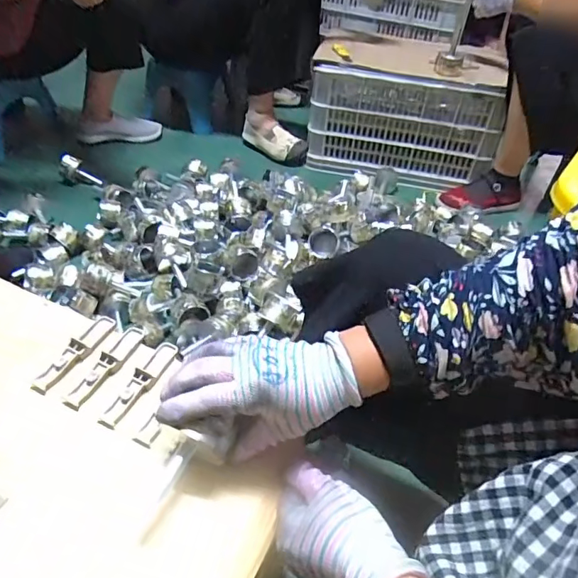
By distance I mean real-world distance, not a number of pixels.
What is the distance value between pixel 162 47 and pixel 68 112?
31.7cm

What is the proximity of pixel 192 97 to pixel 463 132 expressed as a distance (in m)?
0.78

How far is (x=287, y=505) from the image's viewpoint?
367 millimetres

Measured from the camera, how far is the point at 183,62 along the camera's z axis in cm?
135.6

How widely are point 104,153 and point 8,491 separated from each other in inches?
46.93

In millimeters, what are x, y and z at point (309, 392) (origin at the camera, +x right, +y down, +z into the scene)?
(16, 79, 362)

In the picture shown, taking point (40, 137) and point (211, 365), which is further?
point (40, 137)

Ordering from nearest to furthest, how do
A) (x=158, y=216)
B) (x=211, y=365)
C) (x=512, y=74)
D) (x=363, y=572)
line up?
1. (x=363, y=572)
2. (x=211, y=365)
3. (x=158, y=216)
4. (x=512, y=74)

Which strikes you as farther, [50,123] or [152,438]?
[50,123]

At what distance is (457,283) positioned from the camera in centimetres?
36.4

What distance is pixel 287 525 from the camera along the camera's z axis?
349mm

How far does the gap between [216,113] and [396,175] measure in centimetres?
58.4

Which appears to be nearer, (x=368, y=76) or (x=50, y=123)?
(x=368, y=76)

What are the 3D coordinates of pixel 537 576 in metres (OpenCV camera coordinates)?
(0.160, 0.185, 0.304)

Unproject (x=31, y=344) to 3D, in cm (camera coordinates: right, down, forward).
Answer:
(-26.7, 5.8, 48.9)

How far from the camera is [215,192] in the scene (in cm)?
115.5

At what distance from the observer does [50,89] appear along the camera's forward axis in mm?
1260

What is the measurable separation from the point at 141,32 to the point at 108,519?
1268mm

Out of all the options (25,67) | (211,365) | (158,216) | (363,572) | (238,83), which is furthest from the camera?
(238,83)

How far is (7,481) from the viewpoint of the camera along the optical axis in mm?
383

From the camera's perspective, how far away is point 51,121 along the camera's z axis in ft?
4.23

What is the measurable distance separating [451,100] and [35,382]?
1.09m

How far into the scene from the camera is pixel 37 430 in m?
0.42
